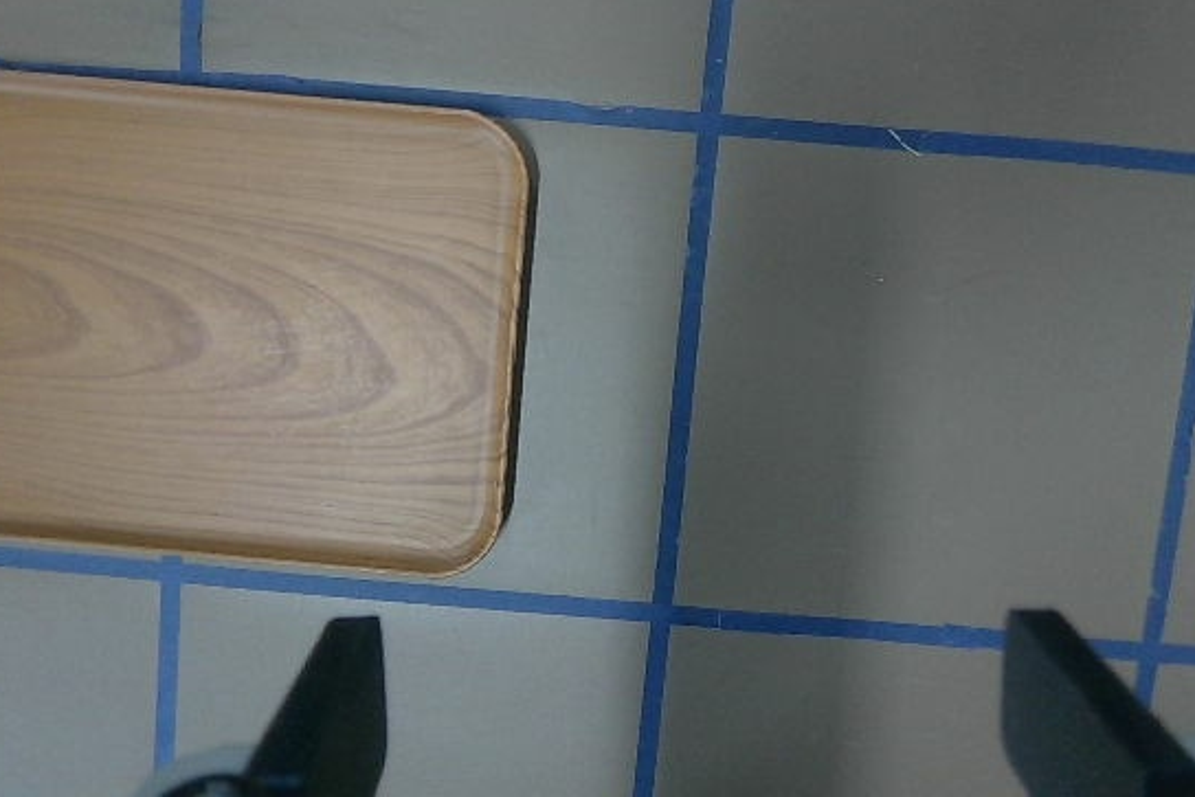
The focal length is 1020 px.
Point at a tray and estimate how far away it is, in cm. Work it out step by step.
Location: (209, 319)
Opposite edges: (179, 549), (219, 90)
Size in the image = sqrt((219 - 179)^2 + (549 - 90)^2) = 461 px
Physical size ≈ 22.5 cm
Distance = focal length * physical size / size in the image = 1020 * 22.5 / 461 = 49.8 cm
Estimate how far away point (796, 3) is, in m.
0.469
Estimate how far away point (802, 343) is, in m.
0.487
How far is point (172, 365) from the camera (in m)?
0.490
